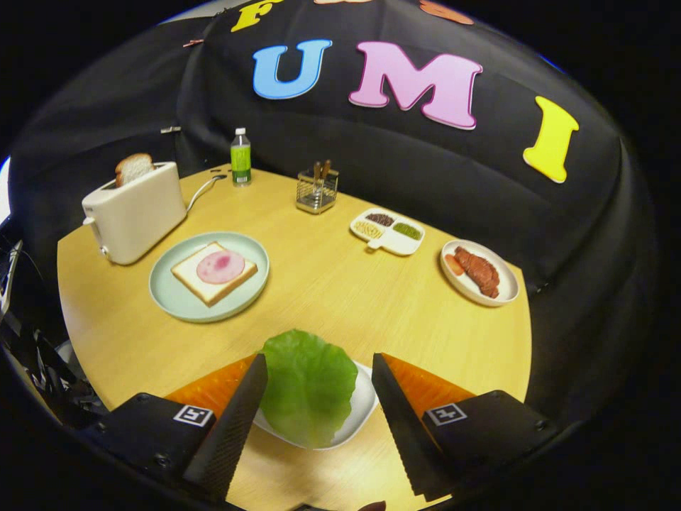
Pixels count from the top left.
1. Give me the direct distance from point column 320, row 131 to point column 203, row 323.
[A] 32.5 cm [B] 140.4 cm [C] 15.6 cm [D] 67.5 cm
D
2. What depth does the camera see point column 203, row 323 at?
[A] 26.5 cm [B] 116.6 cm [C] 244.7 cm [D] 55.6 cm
A
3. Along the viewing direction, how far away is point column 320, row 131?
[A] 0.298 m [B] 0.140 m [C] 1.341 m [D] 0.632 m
D
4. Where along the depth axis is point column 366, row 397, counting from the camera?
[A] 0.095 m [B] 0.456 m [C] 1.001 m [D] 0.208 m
D
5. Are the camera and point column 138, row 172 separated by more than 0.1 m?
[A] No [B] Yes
B
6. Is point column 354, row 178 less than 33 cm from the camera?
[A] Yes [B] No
B
